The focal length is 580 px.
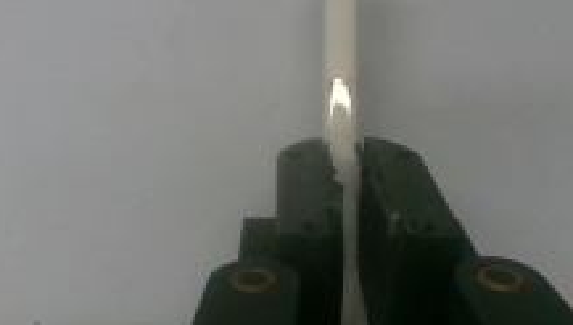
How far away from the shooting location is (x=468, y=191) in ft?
0.404

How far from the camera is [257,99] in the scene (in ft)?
0.429

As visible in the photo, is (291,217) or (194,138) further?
(194,138)

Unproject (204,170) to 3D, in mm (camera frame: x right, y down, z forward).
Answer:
(-18, 2, 128)

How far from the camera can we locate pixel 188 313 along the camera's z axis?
0.400 ft

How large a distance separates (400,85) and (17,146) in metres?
0.089

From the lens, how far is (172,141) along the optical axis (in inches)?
5.12

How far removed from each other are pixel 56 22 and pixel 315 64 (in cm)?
6.4

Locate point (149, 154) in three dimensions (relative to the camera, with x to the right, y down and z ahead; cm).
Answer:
(-3.1, -0.2, 13.0)

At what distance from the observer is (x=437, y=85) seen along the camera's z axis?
0.129m

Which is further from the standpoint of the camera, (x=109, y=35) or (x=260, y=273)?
(x=109, y=35)

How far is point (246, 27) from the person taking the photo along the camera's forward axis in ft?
0.442

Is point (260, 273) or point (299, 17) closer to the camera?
point (260, 273)

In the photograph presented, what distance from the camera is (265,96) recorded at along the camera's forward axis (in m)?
0.131

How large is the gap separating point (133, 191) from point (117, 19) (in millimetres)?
42

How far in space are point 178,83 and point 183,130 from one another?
0.012 metres

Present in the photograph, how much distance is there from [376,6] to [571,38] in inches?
1.77

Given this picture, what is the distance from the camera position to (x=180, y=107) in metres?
0.132

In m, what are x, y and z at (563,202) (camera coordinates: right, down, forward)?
(0.059, 0.008, 0.121)

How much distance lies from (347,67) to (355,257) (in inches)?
1.45

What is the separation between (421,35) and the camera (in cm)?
13.1
